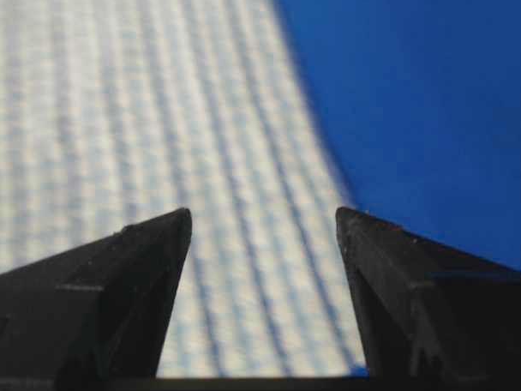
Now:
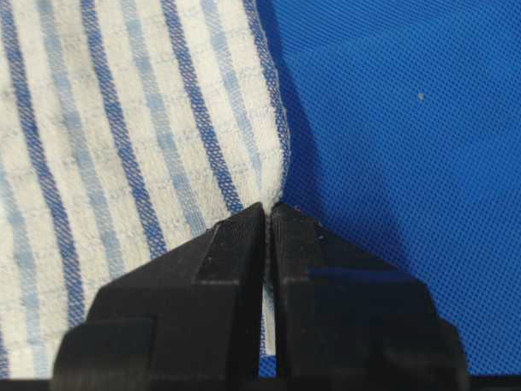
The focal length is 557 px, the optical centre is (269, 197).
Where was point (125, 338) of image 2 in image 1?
on the gripper
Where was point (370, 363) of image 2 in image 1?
on the gripper
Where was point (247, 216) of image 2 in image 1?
on the gripper
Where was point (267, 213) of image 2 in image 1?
on the gripper
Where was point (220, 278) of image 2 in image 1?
on the gripper
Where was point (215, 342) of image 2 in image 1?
on the gripper
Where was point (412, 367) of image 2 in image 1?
on the gripper
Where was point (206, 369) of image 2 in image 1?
on the gripper
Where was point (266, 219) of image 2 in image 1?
on the gripper
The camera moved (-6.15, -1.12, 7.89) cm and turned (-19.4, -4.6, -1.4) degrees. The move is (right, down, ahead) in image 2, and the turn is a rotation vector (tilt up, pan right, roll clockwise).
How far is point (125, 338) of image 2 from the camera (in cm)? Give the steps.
Match in image 1: it moves with the camera, so can't triangulate
Depth by eye ≈ 7.8 cm
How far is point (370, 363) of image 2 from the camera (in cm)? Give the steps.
Match in image 1: it moves with the camera, so can't triangulate
Depth by eye ≈ 7.8 cm
